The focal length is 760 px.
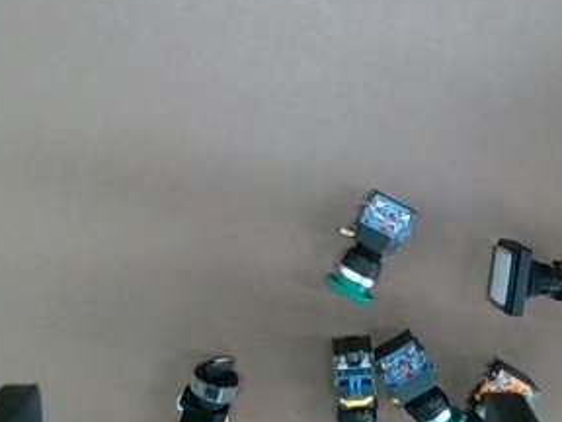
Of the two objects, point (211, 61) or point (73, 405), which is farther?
point (73, 405)

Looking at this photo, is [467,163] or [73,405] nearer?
[467,163]

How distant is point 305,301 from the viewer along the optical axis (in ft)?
1.917

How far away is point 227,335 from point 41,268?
0.149 m

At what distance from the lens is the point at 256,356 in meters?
0.594

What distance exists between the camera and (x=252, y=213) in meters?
0.574

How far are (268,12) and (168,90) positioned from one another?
9.4 cm

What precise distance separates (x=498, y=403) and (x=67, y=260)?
1.605 feet

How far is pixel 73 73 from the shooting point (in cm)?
56.1

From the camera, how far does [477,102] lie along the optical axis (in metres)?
0.550

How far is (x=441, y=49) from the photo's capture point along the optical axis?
1.786 ft

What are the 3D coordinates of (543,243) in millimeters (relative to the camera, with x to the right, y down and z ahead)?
(199, 24, 567)

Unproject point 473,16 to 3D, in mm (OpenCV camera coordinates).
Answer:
(142, -143, 539)

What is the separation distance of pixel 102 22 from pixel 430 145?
259 mm

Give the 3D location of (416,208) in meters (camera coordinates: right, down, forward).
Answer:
(0.102, -0.003, 0.567)

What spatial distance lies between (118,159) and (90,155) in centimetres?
2.1

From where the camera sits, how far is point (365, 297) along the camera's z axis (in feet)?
1.804

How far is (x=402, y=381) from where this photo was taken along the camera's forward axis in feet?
1.845

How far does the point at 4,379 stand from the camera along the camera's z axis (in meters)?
0.608

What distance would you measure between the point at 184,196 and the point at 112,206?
0.181ft
